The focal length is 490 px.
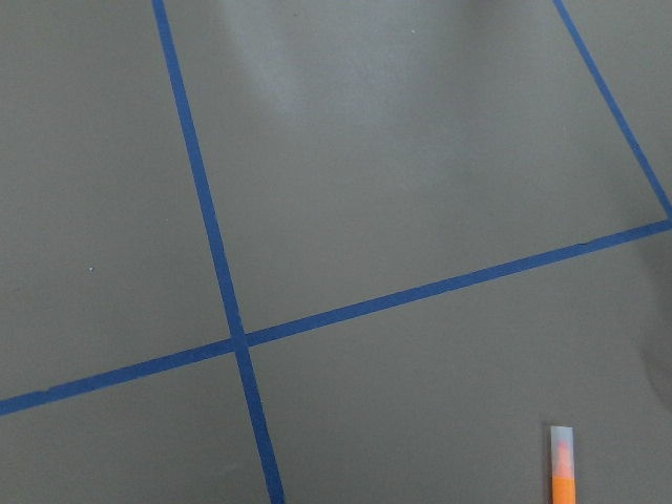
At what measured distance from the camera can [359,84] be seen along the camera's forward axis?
44.5cm

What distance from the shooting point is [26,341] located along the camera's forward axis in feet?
1.134

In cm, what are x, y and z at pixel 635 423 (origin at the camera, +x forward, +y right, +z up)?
(38.4, 23.7, -13.4)

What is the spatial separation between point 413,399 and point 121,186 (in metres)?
0.283

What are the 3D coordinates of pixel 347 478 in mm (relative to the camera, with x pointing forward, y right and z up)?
(346, 8, -159)

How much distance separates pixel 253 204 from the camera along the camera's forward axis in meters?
0.398

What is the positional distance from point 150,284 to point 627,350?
38.6 centimetres

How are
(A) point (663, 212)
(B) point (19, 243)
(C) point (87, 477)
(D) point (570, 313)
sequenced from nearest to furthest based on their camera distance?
(C) point (87, 477), (B) point (19, 243), (D) point (570, 313), (A) point (663, 212)

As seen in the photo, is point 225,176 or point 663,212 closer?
point 225,176

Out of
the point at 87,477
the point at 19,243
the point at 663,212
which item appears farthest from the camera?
the point at 663,212

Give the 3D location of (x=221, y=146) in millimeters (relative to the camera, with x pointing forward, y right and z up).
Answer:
(409, -97, 91)

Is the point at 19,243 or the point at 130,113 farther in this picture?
the point at 130,113

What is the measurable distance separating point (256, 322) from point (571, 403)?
0.254 m

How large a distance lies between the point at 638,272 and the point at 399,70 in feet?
0.917

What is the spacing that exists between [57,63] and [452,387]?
1.384 feet

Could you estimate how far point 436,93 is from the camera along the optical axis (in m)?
0.453

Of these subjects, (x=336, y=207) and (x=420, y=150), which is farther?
(x=420, y=150)

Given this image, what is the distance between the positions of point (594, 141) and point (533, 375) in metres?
0.234

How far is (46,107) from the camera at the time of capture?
40.0cm

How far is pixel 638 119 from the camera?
47.5 cm

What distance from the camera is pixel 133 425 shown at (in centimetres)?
33.9

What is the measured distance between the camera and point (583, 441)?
375 mm

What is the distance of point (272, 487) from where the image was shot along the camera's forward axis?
0.338m
